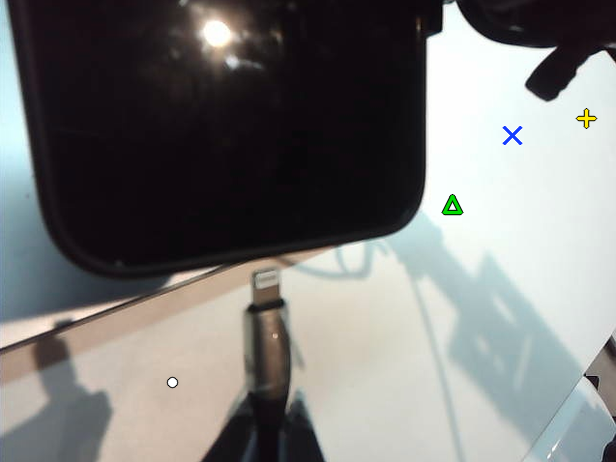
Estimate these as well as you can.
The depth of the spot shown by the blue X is 452 millimeters.
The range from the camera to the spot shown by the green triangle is 352 millimeters.
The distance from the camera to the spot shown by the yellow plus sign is 597 millimeters.
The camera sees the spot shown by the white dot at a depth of 190 millimeters.
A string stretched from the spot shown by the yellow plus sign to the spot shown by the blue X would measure 230 millimeters.
